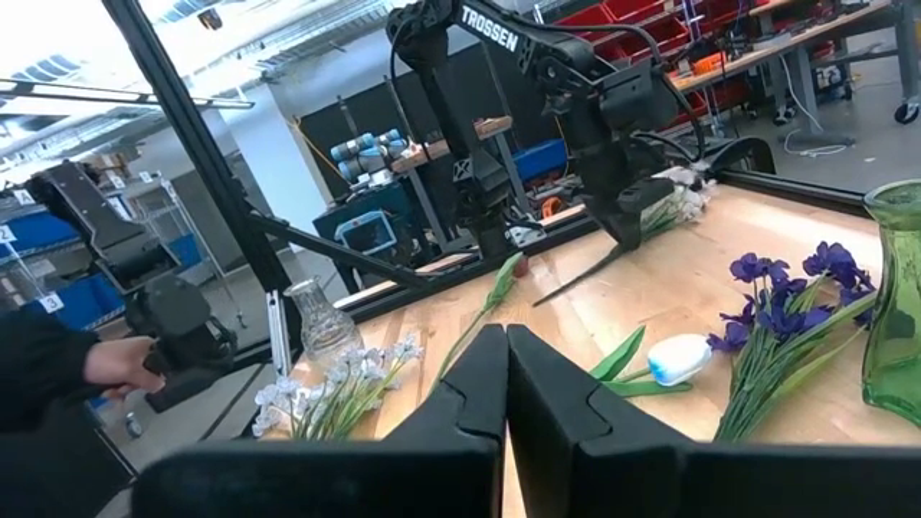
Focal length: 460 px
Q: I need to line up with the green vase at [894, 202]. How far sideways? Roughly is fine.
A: 21 cm right
